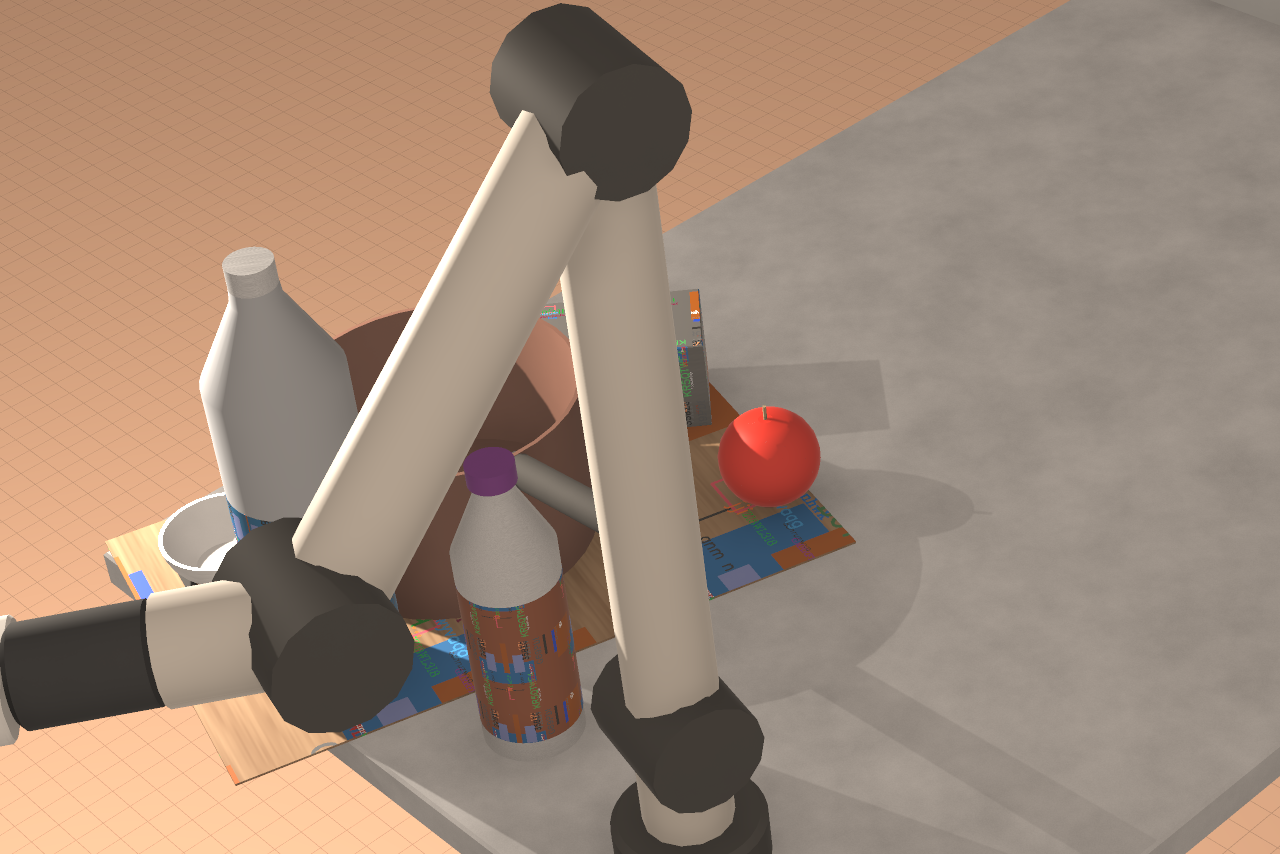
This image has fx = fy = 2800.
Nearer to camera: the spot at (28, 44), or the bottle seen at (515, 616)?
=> the bottle seen at (515, 616)
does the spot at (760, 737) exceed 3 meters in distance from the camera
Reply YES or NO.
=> NO
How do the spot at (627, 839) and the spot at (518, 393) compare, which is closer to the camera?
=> the spot at (627, 839)
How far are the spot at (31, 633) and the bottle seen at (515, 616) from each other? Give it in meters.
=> 0.42 meters
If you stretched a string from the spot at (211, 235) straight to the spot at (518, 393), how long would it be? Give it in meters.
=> 1.89 meters
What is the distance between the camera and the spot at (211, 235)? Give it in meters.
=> 3.74 meters
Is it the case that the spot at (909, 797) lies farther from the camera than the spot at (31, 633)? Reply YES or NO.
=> YES
